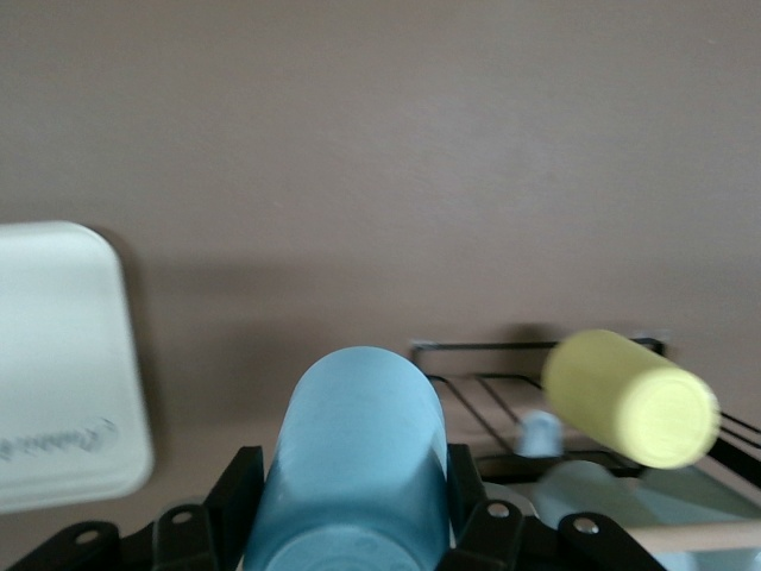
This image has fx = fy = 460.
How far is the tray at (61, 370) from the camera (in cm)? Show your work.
Actual size ≈ 22.9 cm
Edges: (77, 224), (77, 502)
Apparent size = 502 − 224 = 278 px
Distance from the camera = focal length × actual size ÷ apparent size = 460 × 22.9 ÷ 278 = 37.9 cm
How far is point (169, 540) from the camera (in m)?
0.101
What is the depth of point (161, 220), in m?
0.353
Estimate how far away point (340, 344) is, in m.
0.387
